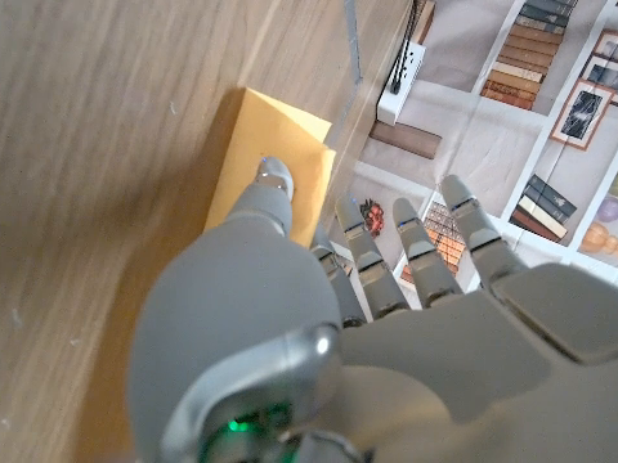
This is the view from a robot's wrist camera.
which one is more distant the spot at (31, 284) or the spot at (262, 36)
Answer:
the spot at (262, 36)
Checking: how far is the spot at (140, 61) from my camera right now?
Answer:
5.0 inches
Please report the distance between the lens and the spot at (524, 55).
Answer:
22.4 inches
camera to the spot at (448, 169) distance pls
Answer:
24.0 inches
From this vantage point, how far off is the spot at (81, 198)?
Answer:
5.0 inches
